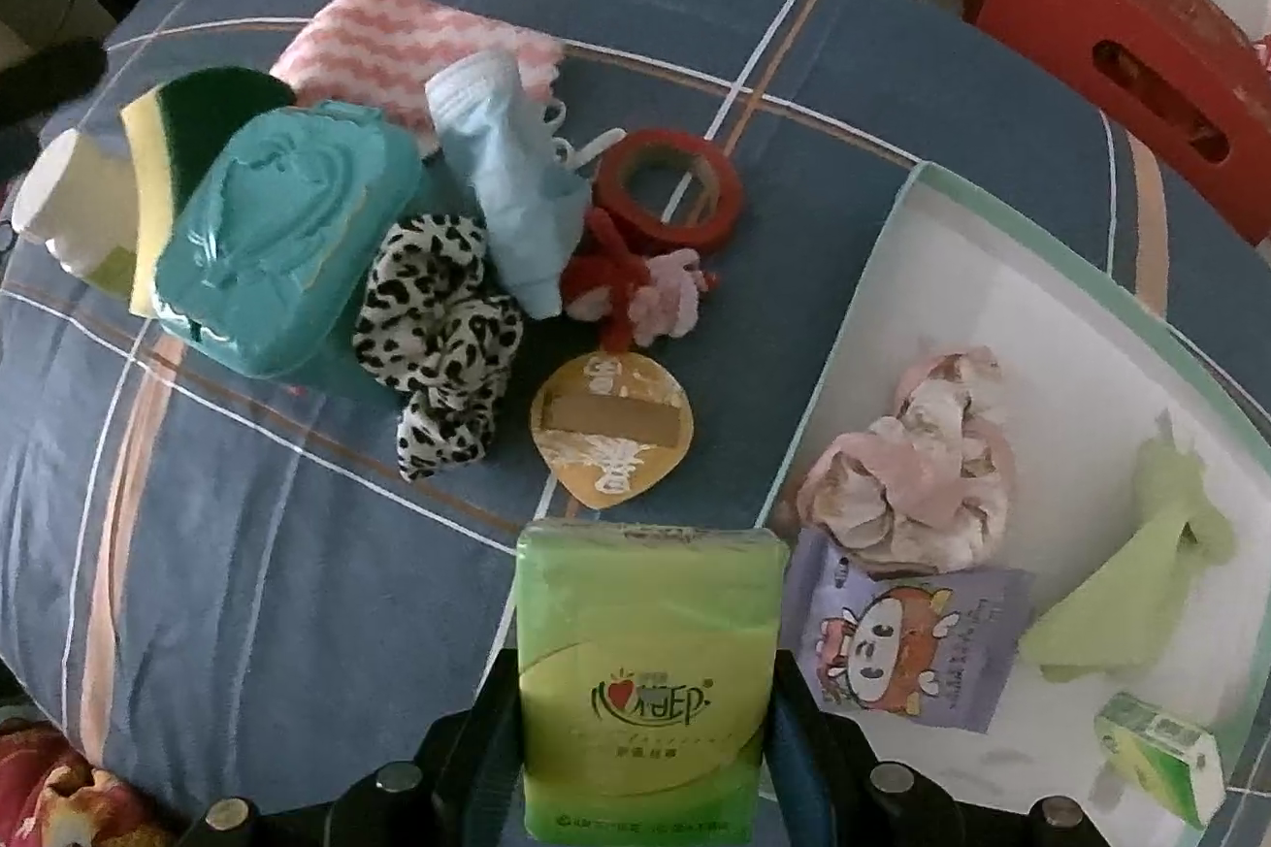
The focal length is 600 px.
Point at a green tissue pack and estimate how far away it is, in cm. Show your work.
Location: (647, 678)
Edge pixels: (517, 680), (770, 693)
Size in the image = √((770 - 517)² + (693 - 680)²) = 253 px
Actual size ≈ 4.4 cm
Depth = focal length · actual size / size in the image = 600 · 4.4 / 253 = 10.4 cm
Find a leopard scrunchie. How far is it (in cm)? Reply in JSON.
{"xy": [433, 348], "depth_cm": 14.6}
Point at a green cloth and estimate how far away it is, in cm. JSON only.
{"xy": [1130, 570], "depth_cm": 15.8}
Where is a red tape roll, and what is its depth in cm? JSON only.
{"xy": [669, 186], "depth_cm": 21.1}
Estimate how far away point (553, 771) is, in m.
0.099
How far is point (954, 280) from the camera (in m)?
0.203
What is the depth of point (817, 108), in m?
0.212
